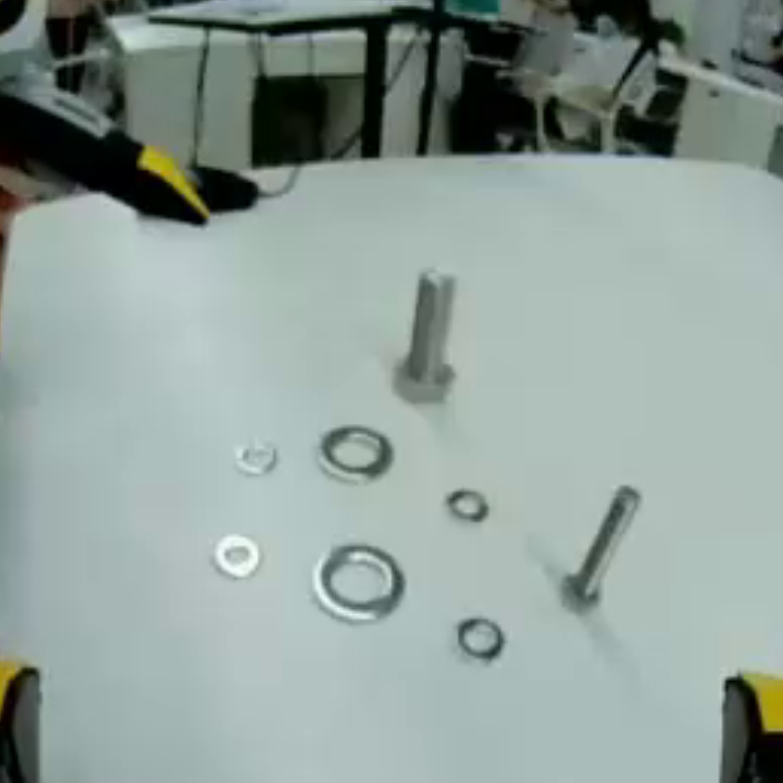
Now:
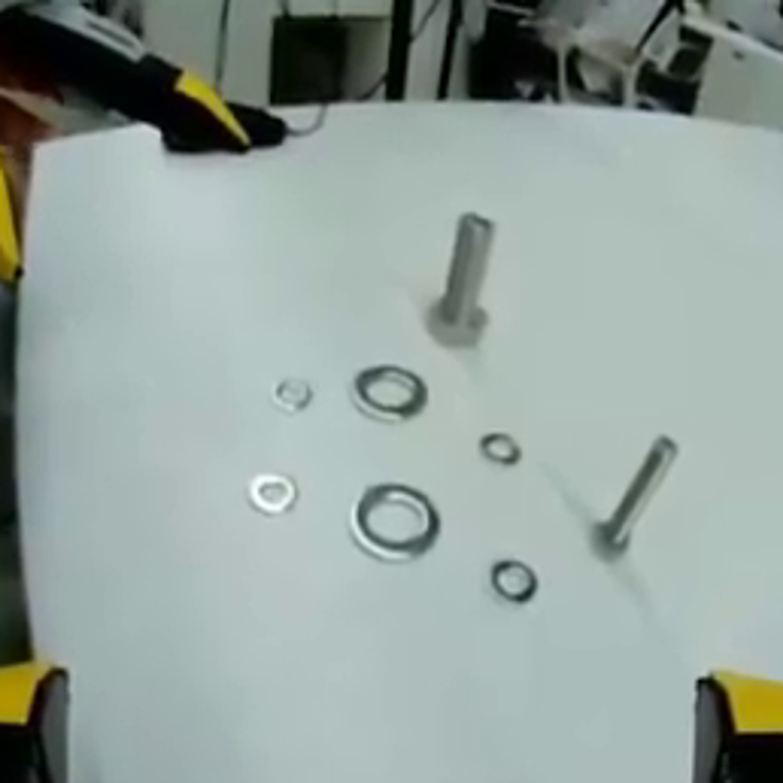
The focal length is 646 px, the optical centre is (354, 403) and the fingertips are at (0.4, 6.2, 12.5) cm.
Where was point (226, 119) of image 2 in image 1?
[186, 193]
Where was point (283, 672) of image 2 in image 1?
[251, 731]
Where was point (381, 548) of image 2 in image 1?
[345, 609]
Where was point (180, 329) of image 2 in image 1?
[148, 396]
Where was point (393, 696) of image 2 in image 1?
[360, 754]
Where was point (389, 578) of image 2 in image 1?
[356, 638]
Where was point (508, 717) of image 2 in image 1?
[478, 772]
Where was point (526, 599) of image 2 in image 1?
[494, 656]
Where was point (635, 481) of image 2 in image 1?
[601, 532]
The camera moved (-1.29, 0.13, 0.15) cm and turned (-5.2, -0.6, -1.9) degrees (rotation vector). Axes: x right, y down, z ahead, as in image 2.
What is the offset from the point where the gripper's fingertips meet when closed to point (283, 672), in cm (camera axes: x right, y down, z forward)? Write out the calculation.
In image 1: (251, 731)
Lens distortion: too large to triangulate
Estimated depth ≈ 19.9 cm
Right of the camera ≈ -2.3 cm
Down from the camera ≈ 8.9 cm
From the fingertips = (right, down, depth) − fingertips = (-2.3, 8.9, 19.9) − (0.4, 6.2, 12.5) = (-2.7, 2.7, 7.4) cm
Is that point where the fingertips would close? no
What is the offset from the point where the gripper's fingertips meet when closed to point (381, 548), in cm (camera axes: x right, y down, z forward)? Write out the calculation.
In image 1: (345, 609)
Lens distortion: small
Corrected for the turn = (345, 609) rotated by (5.2, 0.6, 1.9) degrees = (346, 546)
Disparity in x = 346 − 381 = -35 px
Pixels from centre = 346 − 354 = -8 px
Depth = (focal length × move right − pixels from centre × move ahead) ÷ disparity = (646 × (-1.29) − (-8) × 0.15) ÷ (-35) = (-833.34 − (-1.2)) ÷ (-35) = -832.14 ÷ (-35) = 23.8 cm
Right of the camera = (x − centre x) × depth ÷ focal length = (381 − 354) × 23.8 ÷ 646 = 1.0 cm
Down from the camera = (y − centre y) × depth ÷ focal length = (548 − 403) × 23.8 ÷ 646 = 5.3 cm
From the fingertips = (right, down, depth) − fingertips = (1.0, 5.3, 23.8) − (0.4, 6.2, 12.5) = (0.6, -0.9, 11.3) cm
Is that point where the fingertips would close? no
